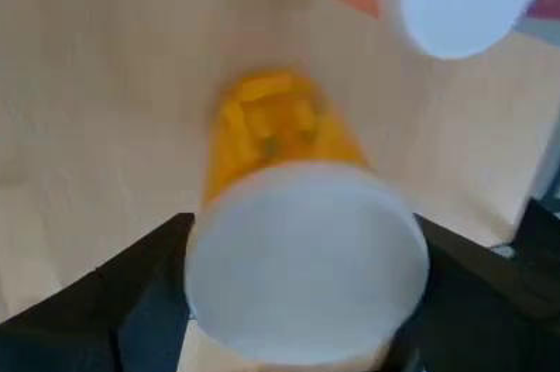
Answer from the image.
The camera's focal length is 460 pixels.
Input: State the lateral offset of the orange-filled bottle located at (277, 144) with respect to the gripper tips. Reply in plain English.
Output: Probably 0.4 cm to the left.
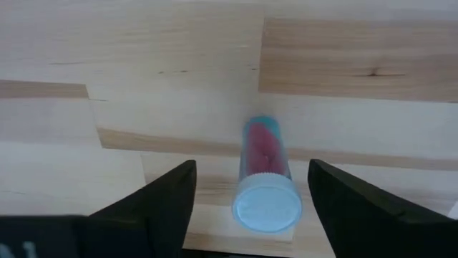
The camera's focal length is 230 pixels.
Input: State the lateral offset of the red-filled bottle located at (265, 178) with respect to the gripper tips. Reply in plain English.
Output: Probably 0.2 cm to the right.
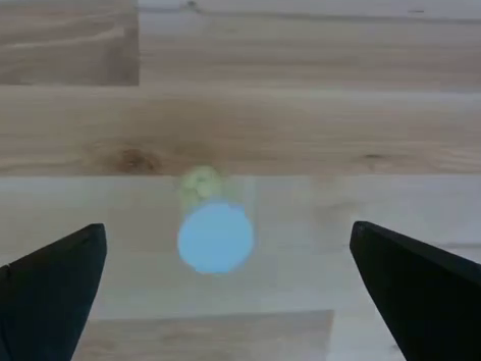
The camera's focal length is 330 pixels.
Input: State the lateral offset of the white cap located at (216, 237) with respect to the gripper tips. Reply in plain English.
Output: Probably 0.4 cm to the left.
